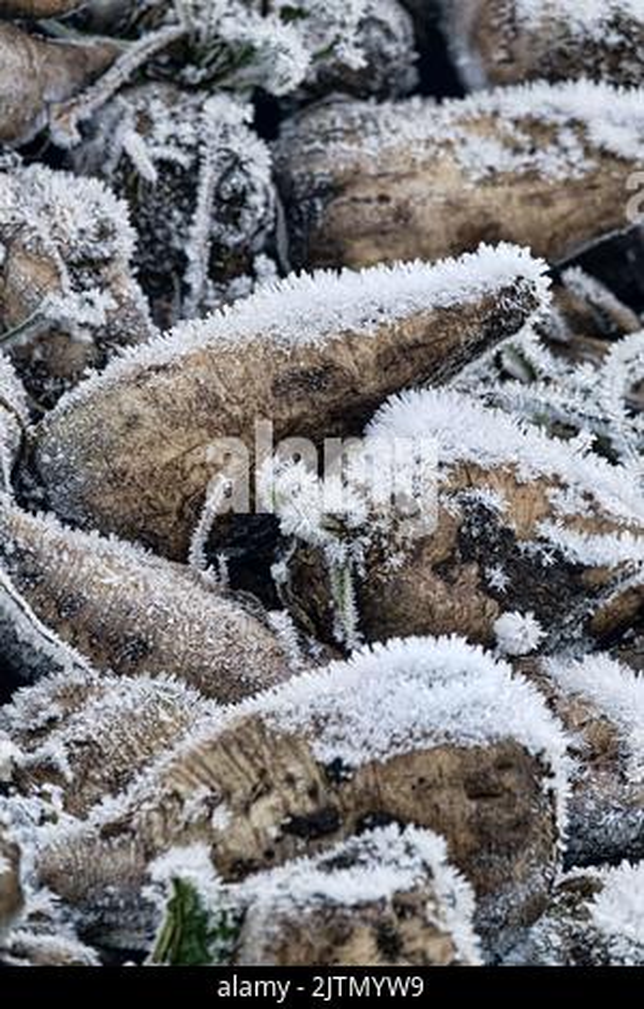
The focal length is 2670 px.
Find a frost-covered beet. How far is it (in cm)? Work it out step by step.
Position in the image: (344, 782)
Edges: (39, 842), (563, 743)
Size in pixels = sqrt((563 - 39)**2 + (842 - 743)**2) = 533 px
Physical size ~ 20.0 cm
Depth = focal length * physical size / size in pixels = 2670 * 20.0 / 533 = 100.2 cm
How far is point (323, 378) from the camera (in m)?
1.16
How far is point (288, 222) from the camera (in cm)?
132.9
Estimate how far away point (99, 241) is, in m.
1.23
